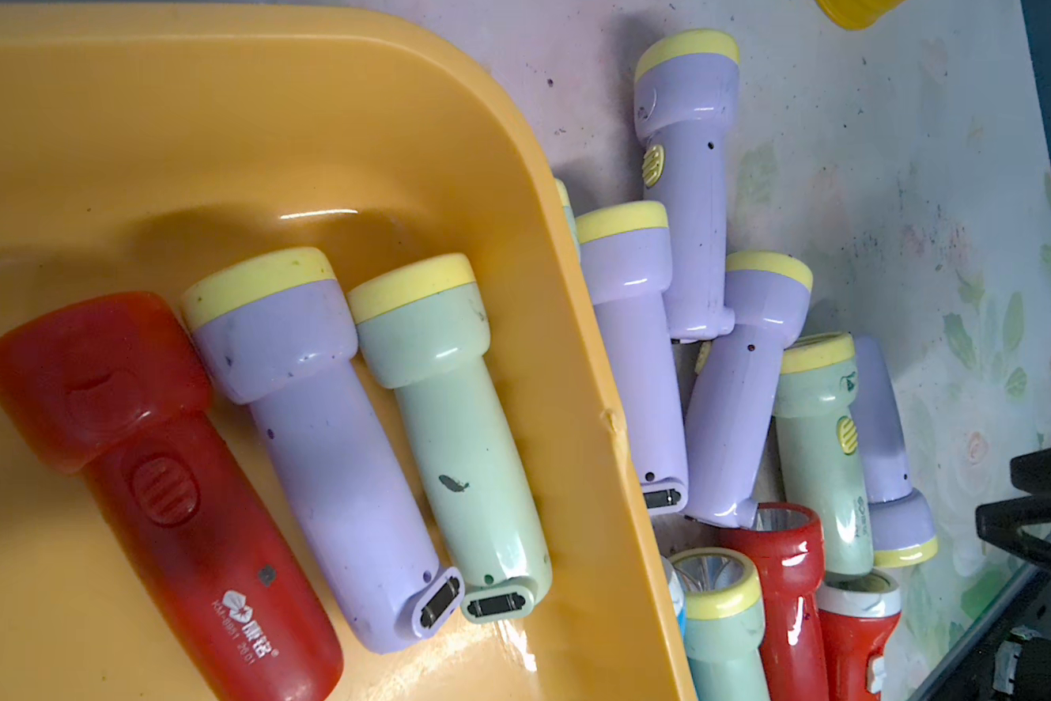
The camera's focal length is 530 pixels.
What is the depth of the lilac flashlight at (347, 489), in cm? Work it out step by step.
True size ~ 11.7 cm
Edge pixels: (242, 262), (417, 641)
Size in the image = sqrt((417 - 242)**2 + (641 - 262)**2) = 417 px
Distance from the camera = focal length * true size / size in the image = 530 * 11.7 / 417 = 14.9 cm
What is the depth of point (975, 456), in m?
0.401
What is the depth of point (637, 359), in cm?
21.9
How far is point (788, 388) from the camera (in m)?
0.267
